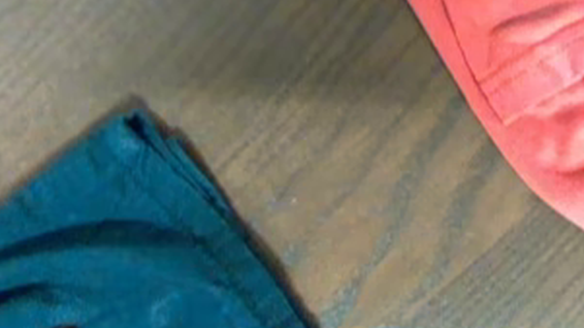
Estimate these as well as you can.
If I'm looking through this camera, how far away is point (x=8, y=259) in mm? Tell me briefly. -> The range from the camera to point (x=8, y=259) is 260 mm.
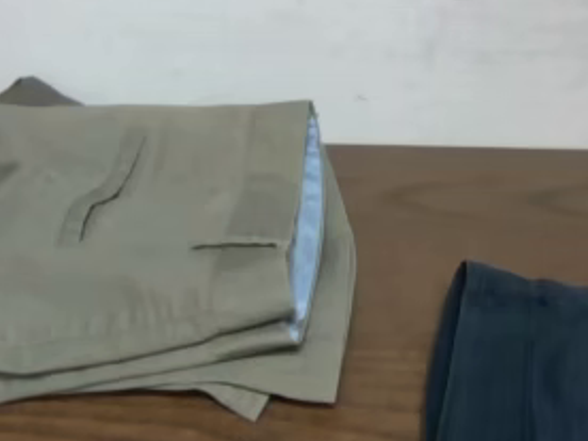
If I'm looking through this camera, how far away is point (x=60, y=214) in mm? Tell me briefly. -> The range from the camera to point (x=60, y=214) is 395 mm.
